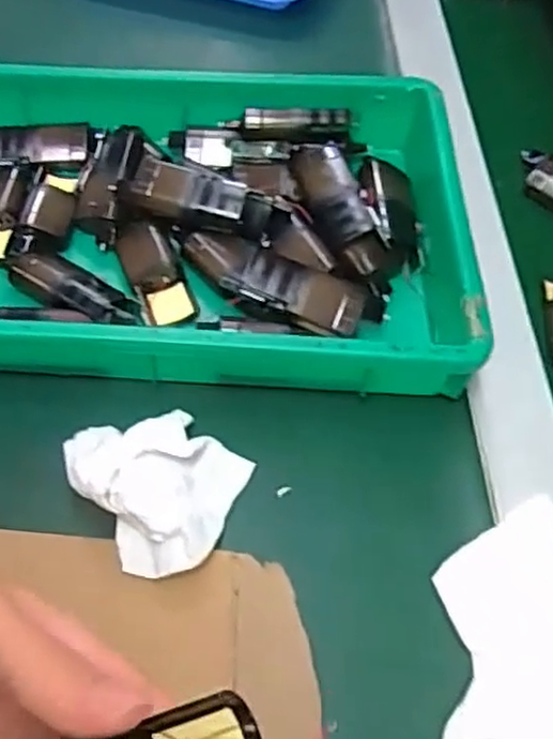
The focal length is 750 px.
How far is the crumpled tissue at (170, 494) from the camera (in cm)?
40.4
